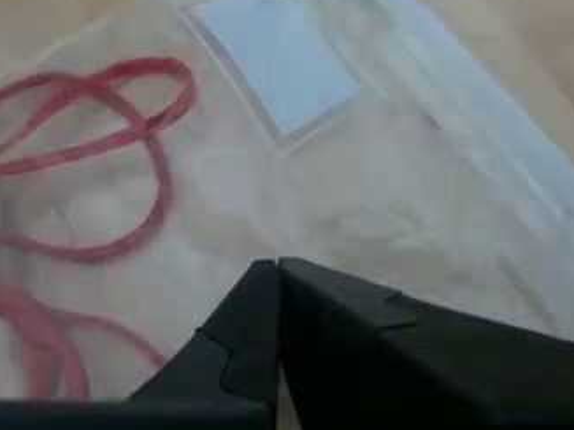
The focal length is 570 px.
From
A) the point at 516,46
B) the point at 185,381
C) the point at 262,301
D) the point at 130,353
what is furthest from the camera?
the point at 516,46

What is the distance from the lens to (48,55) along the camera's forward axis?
140mm

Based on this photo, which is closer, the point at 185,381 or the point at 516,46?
the point at 185,381

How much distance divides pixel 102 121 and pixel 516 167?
3.66 inches

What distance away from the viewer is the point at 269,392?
2.45 inches

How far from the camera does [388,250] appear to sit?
11.9 cm

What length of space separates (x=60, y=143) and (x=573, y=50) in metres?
0.120

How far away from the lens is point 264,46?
0.450 ft

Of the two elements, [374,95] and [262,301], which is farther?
[374,95]

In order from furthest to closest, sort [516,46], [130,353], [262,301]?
1. [516,46]
2. [130,353]
3. [262,301]

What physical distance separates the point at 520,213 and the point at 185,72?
0.265ft

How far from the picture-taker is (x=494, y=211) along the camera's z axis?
12.0 cm

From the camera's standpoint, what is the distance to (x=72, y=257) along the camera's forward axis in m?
0.119

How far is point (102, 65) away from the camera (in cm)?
13.8

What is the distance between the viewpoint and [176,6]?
0.470 feet

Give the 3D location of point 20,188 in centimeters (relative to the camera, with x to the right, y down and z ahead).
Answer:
(-6.2, -0.6, 12.6)

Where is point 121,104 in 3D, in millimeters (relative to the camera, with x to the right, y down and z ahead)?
(-40, -27, 134)

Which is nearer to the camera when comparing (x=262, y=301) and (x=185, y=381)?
(x=185, y=381)

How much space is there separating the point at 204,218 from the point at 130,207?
0.017 m

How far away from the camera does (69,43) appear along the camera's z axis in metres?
0.141

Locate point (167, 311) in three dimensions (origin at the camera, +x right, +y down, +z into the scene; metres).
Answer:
(-0.025, 0.020, 0.115)

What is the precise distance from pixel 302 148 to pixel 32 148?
6.5cm
